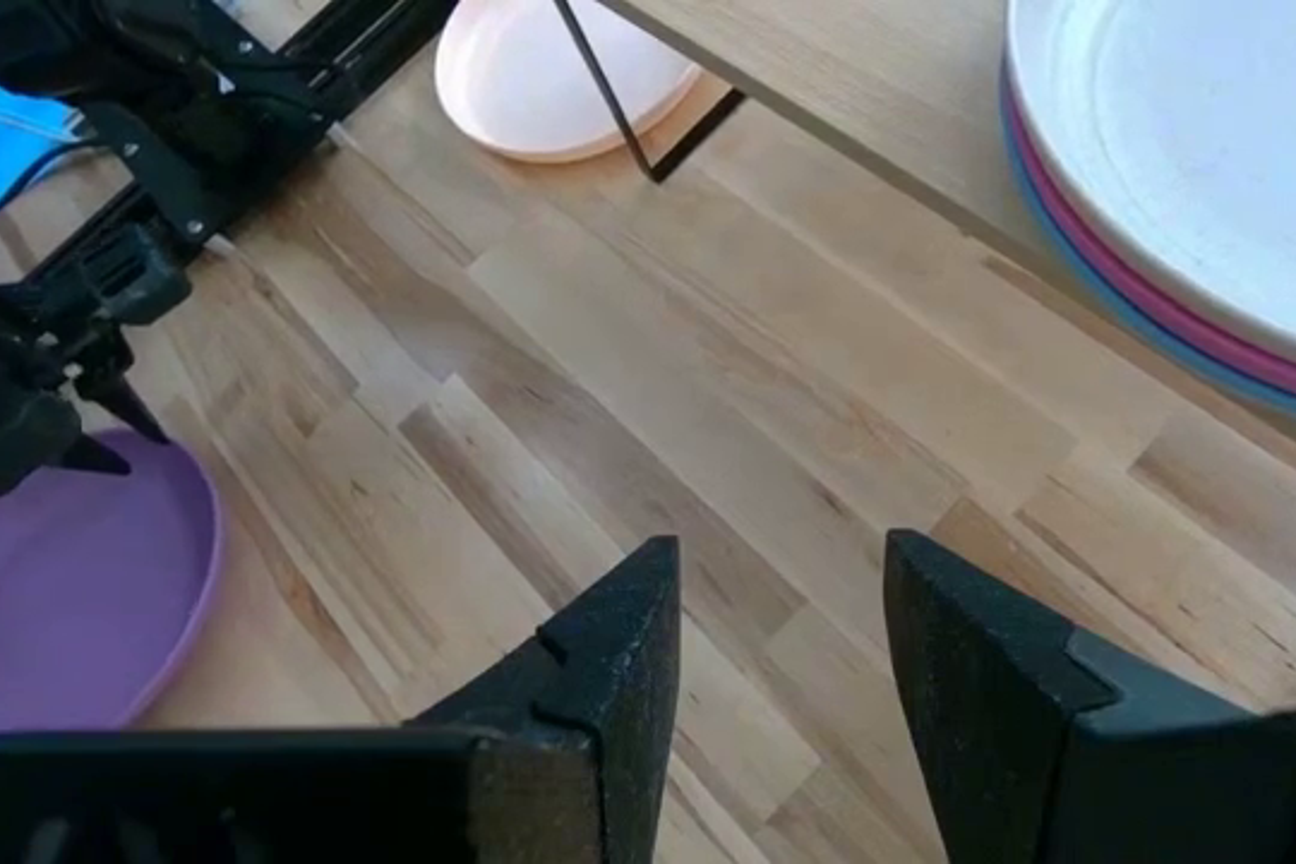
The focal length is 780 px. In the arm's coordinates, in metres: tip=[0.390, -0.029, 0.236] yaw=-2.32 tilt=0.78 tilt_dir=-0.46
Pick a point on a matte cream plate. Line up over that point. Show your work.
Matte cream plate: at (1249, 121)
Spot straight below the gripper: (896, 687)
Error right in the picture ≈ 0.108 m
Error up in the picture ≈ 0.122 m
Picture right, in the arm's axes = (cos(yaw), sin(yaw)) = (cos(-2.32), sin(-2.32)) = (-0.681, -0.732)
Picture up, in the arm's axes = (-sin(yaw), cos(yaw)) = (0.732, -0.681)
Move = error right × picture right + error up × picture up = 0.108 × (-0.681, -0.732) + 0.122 × (0.732, -0.681) = (0.016, -0.162) m
Target = tip + move = (0.390, -0.029) + (0.016, -0.162) = (0.406, -0.191) m
Distance to move = √(0.016² + (-0.162)²) = 0.163 m
Already lined up (within 0.02 m)? 0.163 ≥ 0.02, so no
